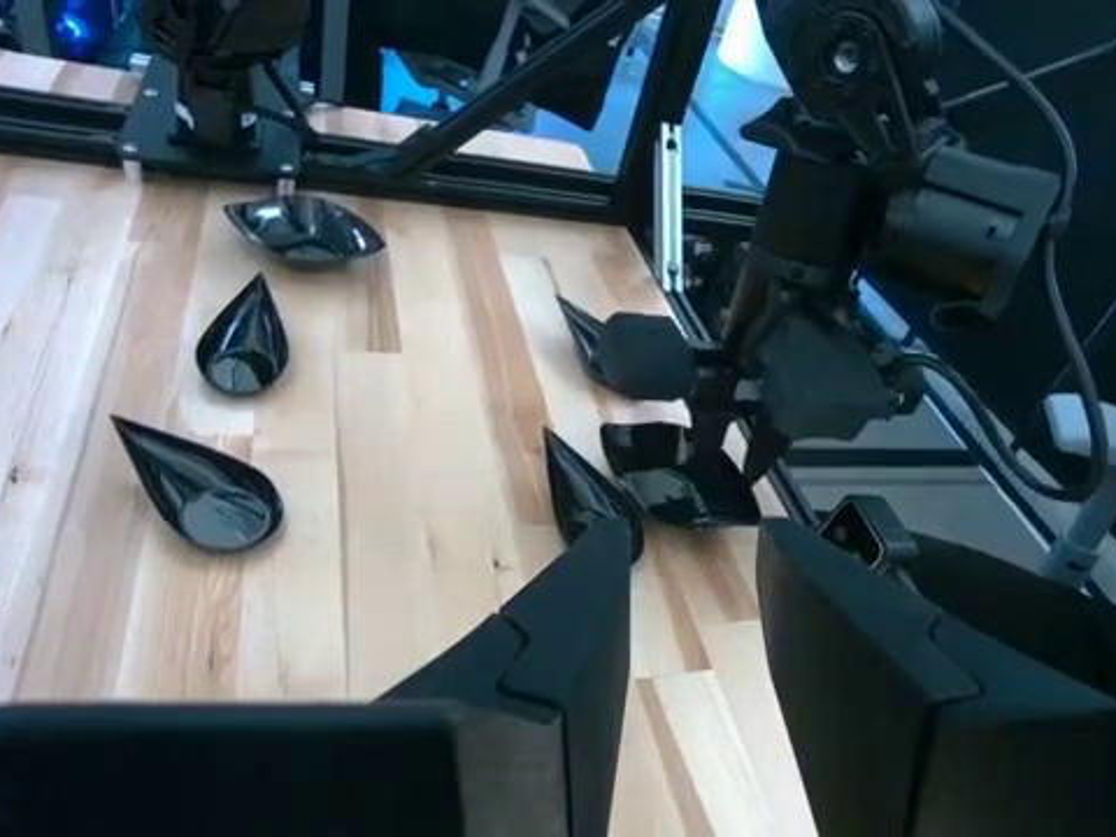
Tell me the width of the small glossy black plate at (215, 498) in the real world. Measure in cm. 4.2 cm
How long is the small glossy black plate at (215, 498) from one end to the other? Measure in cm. 7.6 cm
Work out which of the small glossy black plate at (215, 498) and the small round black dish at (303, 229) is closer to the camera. the small glossy black plate
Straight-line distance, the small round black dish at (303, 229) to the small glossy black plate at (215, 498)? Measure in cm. 25.3 cm
